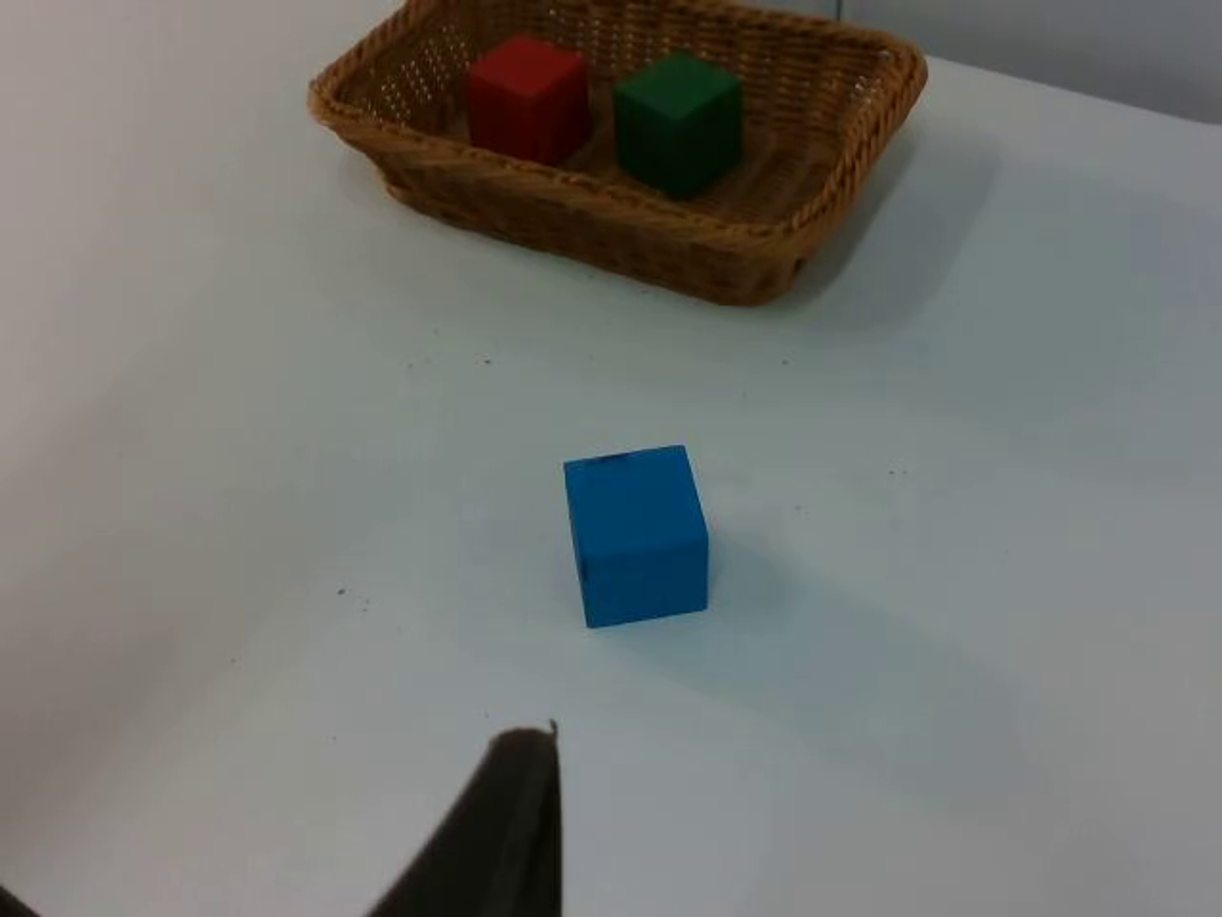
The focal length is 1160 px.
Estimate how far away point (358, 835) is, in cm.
41.5
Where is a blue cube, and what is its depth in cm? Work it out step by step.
Location: (634, 505)
Edge pixels: (627, 454), (653, 616)
Apparent span = sqrt((653 - 627)^2 + (616 - 454)^2) = 164 px
Real span ≈ 6.6 cm
Depth = focal length * real span / apparent span = 1160 * 6.6 / 164 = 46.7 cm
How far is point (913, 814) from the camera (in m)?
0.41
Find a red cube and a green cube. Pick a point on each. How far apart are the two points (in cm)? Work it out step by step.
Red cube: pixel (527, 86), depth ≈ 61.9 cm
Green cube: pixel (680, 106), depth ≈ 60.0 cm
Offset across the image ≈ 8.1 cm
Depth offset = 61.9 - 60.0 = 1.9 cm
Straight-line distance = sqrt(offset across the image^2 + depth offset^2) = sqrt(8.1^2 + 1.9^2) = 8.3 cm
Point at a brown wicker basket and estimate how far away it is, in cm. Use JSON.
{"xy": [829, 86], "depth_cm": 64.7}
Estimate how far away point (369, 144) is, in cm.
59.7
